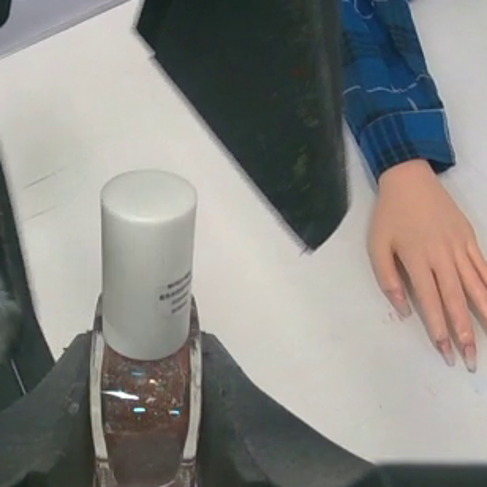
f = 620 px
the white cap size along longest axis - 3.3 cm.
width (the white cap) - 1.5 cm.
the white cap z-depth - 9.7 cm.
